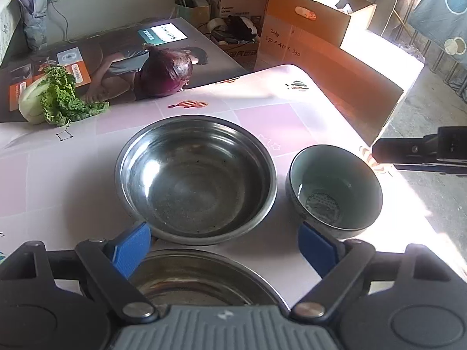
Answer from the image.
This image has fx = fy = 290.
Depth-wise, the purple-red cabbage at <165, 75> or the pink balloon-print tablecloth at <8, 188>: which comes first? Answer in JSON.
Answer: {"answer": "pink balloon-print tablecloth"}
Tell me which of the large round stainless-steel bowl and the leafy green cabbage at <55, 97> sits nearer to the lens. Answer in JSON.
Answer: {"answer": "large round stainless-steel bowl"}
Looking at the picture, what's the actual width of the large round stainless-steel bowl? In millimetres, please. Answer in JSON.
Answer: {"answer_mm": 165}
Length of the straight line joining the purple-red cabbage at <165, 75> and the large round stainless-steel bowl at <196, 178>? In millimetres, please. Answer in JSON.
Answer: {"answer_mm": 216}
